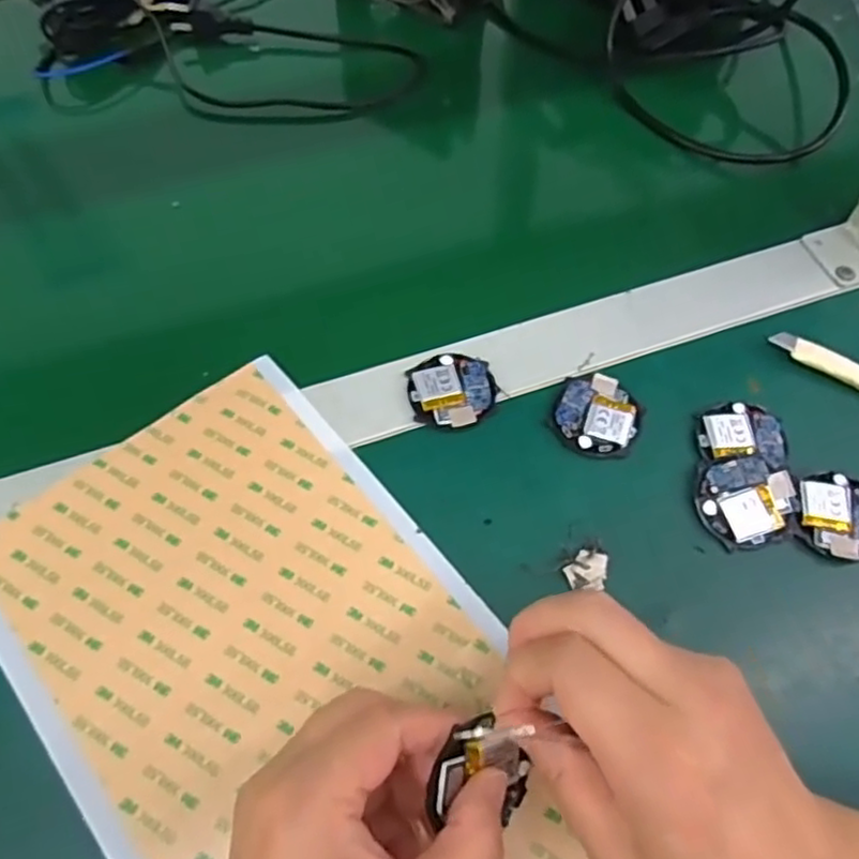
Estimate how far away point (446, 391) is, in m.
0.35
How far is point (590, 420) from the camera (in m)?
0.35
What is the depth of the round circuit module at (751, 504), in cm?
32.9
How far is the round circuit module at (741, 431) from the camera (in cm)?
34.7
